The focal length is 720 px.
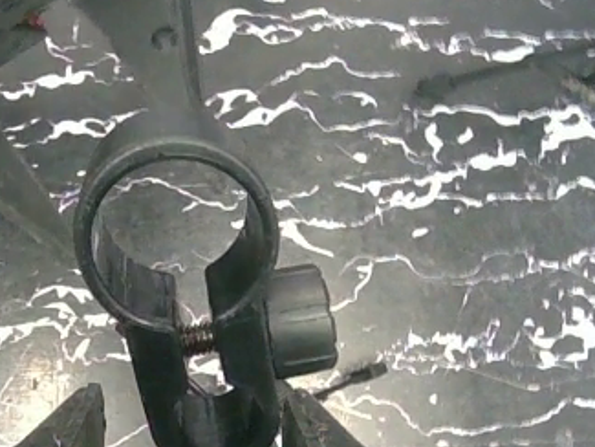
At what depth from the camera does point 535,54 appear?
50.0 centimetres

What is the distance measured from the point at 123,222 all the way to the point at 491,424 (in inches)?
10.09

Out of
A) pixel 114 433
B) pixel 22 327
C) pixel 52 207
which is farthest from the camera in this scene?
pixel 22 327

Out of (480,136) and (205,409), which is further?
(480,136)

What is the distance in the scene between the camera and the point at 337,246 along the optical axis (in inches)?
17.92

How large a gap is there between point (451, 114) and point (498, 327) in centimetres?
13.8

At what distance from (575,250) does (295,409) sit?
15.06 inches

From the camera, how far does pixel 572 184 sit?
1.581ft

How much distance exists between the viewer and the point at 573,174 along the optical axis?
0.483m

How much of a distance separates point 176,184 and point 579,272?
0.840 ft

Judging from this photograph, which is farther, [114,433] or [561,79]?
[561,79]

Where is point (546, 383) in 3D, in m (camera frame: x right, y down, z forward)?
(0.150, 0.098, 0.449)

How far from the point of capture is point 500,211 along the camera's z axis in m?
0.472

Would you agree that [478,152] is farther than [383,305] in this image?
Yes

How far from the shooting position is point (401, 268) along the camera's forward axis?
1.498ft

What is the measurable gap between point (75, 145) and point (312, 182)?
152mm

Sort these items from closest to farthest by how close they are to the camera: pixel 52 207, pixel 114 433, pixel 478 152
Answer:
1. pixel 114 433
2. pixel 52 207
3. pixel 478 152

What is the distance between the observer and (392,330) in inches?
17.59

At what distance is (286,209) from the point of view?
1.500 ft

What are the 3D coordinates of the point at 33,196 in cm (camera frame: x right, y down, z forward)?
(-10.0, -1.0, 26.6)

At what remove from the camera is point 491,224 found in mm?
470

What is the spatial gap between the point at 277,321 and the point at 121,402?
12.75 inches

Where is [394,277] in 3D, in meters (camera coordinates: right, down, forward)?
(0.059, 0.034, 0.455)
